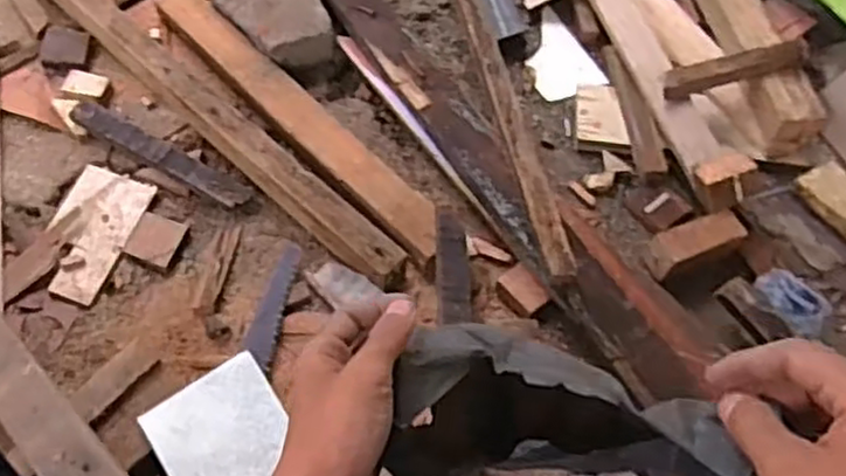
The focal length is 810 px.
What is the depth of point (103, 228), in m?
1.019
